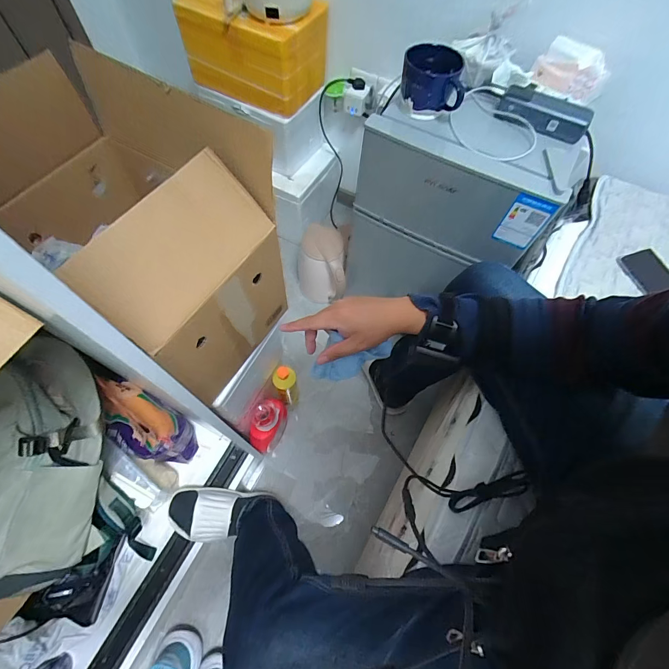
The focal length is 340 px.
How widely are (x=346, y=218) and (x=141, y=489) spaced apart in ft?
3.999

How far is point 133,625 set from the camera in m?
0.707

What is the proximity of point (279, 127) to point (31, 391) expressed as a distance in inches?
36.83

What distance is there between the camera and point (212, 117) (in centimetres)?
42.0

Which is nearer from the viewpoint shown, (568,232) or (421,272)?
(568,232)

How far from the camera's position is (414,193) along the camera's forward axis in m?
0.710

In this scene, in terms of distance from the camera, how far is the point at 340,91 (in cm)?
107.2

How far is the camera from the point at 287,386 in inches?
33.62

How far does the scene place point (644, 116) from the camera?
0.917 m

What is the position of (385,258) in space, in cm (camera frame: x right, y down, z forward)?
(18.1, -26.9, 121.7)

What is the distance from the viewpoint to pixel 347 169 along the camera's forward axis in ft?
4.334

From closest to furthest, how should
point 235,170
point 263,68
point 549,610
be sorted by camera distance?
point 549,610 → point 235,170 → point 263,68

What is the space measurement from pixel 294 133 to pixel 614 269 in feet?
3.087

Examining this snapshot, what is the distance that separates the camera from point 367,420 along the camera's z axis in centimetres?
105.6

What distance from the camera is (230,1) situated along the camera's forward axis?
0.836 meters

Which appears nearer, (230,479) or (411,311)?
(411,311)

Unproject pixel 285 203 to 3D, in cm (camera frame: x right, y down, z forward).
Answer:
(-17.3, -45.2, 117.5)

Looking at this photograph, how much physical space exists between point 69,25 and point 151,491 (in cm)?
154.5

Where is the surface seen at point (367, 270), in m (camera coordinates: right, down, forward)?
(0.118, -0.234, 1.255)

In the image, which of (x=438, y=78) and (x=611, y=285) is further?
(x=611, y=285)

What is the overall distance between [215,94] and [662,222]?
1279mm

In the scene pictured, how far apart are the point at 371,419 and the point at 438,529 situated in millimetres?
555

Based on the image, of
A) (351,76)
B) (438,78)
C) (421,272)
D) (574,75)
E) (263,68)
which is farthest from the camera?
(421,272)
